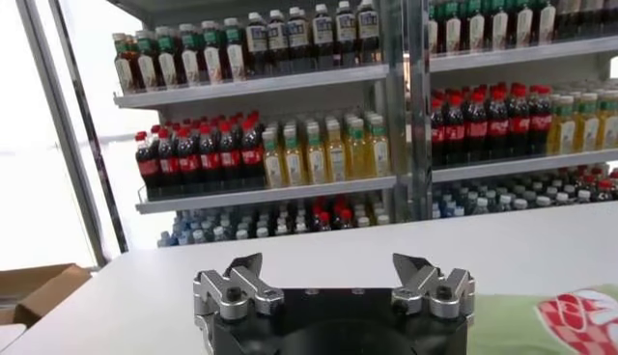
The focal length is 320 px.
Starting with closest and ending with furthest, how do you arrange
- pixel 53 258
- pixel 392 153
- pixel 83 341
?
pixel 83 341
pixel 392 153
pixel 53 258

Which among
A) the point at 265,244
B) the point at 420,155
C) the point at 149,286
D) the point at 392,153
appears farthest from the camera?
the point at 392,153

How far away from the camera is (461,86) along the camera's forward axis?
4.362ft

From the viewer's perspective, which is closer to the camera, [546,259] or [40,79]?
[546,259]

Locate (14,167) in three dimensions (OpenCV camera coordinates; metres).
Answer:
(-1.662, -0.085, 1.779)

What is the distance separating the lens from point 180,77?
3.428 ft

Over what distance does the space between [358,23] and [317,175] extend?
1.644ft

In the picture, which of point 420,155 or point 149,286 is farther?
point 420,155

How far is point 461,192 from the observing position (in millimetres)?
1219

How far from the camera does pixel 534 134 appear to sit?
1059 millimetres

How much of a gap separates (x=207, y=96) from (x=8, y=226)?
1.769 m

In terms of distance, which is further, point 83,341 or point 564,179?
point 564,179

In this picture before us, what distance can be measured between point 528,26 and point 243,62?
0.909 m

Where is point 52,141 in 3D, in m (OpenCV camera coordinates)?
(-1.417, -0.227, 1.744)

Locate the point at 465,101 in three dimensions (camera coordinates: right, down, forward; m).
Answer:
(0.531, -0.273, 1.072)

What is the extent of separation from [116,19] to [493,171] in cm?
175.1

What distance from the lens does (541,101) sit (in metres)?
1.031

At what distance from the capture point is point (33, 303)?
1568mm

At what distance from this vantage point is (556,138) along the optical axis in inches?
41.74

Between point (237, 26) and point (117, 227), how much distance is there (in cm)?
74.5

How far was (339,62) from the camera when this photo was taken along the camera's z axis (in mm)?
1031

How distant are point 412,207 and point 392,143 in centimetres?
22.1

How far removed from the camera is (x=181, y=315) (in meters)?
0.380
